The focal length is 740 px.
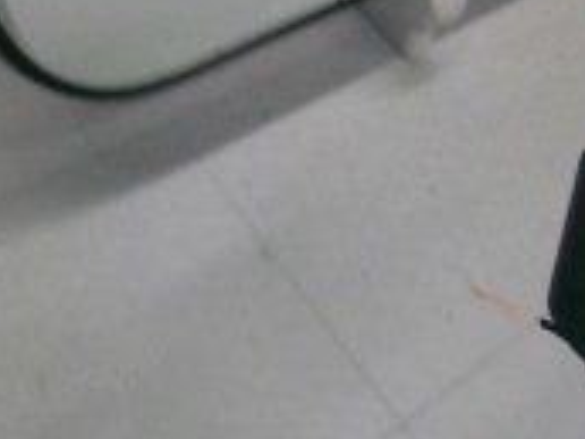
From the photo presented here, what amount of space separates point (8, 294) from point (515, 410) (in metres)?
0.12

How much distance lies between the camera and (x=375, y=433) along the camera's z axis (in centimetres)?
16.0

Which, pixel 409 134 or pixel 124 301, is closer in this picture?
pixel 124 301

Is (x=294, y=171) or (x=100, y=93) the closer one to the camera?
(x=100, y=93)

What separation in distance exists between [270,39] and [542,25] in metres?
0.11

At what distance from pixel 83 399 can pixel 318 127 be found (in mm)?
94

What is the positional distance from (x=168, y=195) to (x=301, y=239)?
3.4 cm

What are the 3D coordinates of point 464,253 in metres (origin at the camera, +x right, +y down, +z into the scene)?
(0.042, 0.009, 0.191)

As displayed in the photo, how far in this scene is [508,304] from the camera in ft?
0.61

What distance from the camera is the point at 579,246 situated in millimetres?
95

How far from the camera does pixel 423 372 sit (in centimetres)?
17.1

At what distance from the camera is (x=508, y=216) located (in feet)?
0.66

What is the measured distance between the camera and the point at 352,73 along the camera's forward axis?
212 millimetres

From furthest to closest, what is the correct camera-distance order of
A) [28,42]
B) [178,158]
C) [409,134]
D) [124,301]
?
[409,134]
[178,158]
[124,301]
[28,42]

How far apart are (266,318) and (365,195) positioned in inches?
1.76

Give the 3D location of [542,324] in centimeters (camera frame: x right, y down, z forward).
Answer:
(6.0, 2.6, 18.5)

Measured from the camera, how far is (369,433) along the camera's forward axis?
0.16 meters

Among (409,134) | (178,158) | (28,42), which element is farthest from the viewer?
(409,134)

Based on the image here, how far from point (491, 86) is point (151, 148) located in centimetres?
10.3

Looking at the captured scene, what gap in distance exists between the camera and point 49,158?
0.17 meters

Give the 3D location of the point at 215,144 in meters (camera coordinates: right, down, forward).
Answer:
(-0.020, -0.019, 0.188)

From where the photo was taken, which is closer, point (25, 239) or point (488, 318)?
point (25, 239)

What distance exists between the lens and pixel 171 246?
170 millimetres
